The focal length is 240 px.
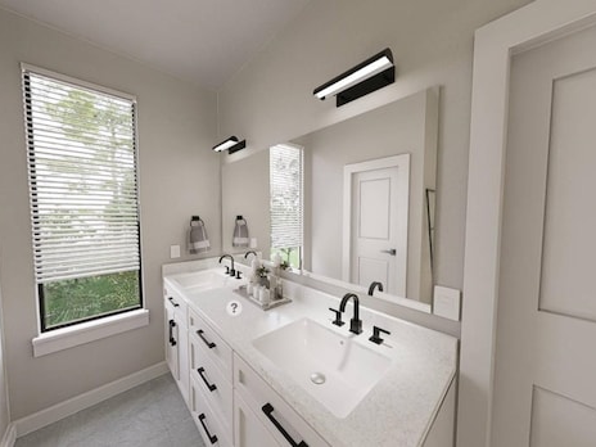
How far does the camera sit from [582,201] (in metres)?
0.72

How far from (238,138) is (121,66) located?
1.05 m

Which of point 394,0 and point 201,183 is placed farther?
point 201,183

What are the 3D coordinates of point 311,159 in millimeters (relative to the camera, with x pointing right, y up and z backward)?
(90, 393, -1495)

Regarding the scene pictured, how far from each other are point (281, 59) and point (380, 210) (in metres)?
1.32

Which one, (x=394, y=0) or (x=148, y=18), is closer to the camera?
(x=394, y=0)

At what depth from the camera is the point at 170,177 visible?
229 centimetres

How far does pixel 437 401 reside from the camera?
761mm

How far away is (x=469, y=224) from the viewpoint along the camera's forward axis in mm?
877

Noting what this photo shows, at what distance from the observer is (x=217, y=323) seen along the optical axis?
1.29 m

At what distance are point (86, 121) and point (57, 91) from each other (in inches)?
9.1

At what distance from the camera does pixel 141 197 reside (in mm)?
2145

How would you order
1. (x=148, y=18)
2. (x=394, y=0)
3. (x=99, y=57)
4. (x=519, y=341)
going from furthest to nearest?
1. (x=99, y=57)
2. (x=148, y=18)
3. (x=394, y=0)
4. (x=519, y=341)

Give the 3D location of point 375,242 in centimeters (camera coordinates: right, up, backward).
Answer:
(39, -9, -120)

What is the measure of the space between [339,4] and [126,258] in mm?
2402

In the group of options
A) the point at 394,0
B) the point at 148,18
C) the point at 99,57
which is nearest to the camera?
the point at 394,0

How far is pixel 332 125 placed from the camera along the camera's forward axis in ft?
4.42

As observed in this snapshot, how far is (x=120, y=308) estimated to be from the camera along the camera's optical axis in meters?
2.17

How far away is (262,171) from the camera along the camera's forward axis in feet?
6.43

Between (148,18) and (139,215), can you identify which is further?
(139,215)

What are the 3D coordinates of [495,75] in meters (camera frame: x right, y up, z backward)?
(0.67, 0.50, -0.80)

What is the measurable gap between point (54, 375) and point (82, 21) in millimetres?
2518

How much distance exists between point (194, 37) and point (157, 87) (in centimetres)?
65
